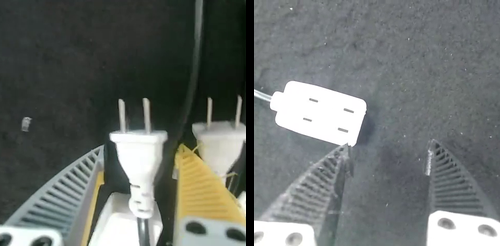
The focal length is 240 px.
Need depth of the white two-prong plug at 137,149 from the camera. Tell me briefly. Answer: 4.1 inches, roughly.
I need to know: is point 106,97 over 2 inches from the camera? Answer: yes
Say the depth of point 183,143. Tell me briefly. Answer: Approximately 4.7 inches.
Estimate the distance from the camera to point 228,141. Tell me briefly. Answer: Looks like 4.0 inches.
What's the range from the camera to point 31,20? Tell me briefly. Answer: About 4.0 inches.
In this picture, how far from the camera is point 211,175? Tell me briefly. Answer: 3.9 inches.
quick q: point 8,131 farther from cam than point 193,38? Answer: yes
